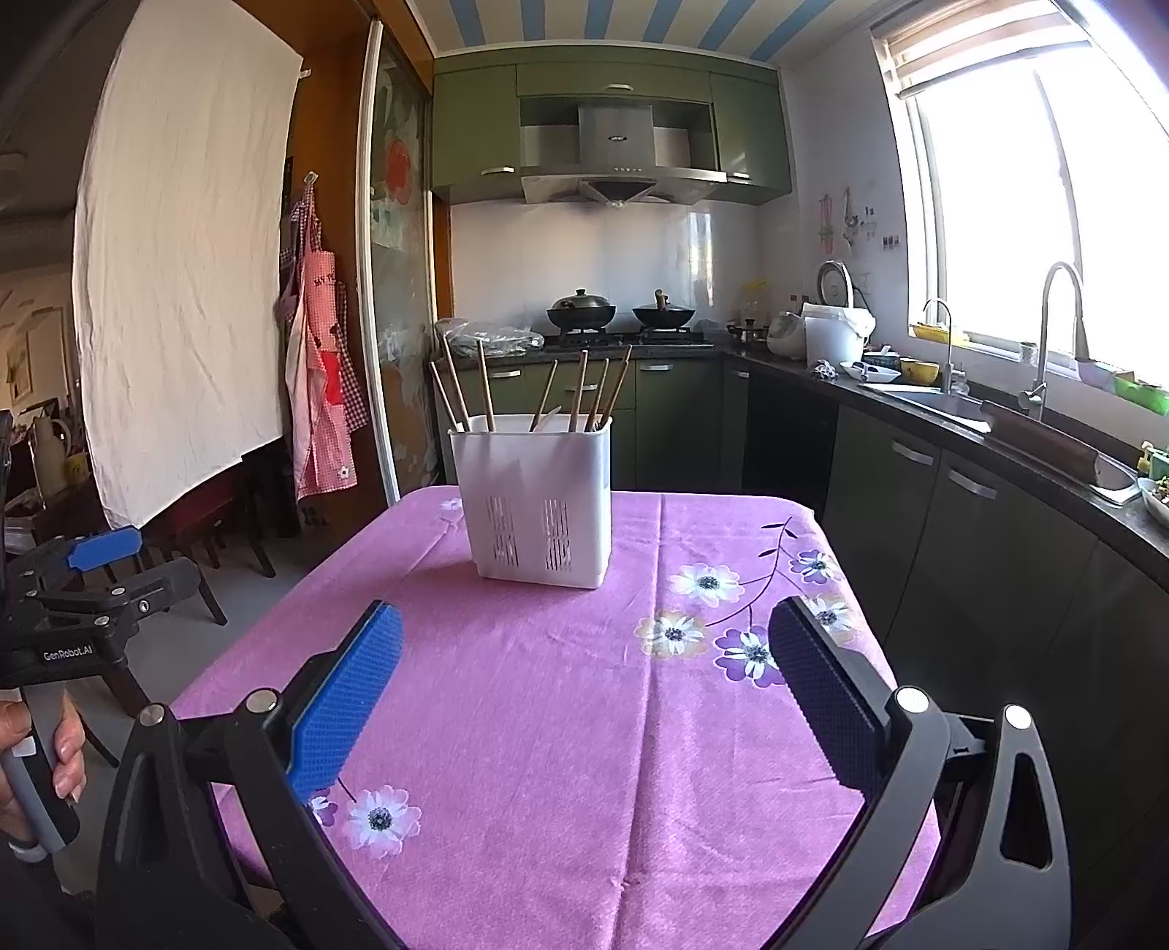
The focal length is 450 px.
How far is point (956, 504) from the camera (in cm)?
62.8
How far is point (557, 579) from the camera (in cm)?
43.1
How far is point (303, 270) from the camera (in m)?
1.097
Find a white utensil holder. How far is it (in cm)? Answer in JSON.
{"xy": [538, 492], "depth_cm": 39.5}
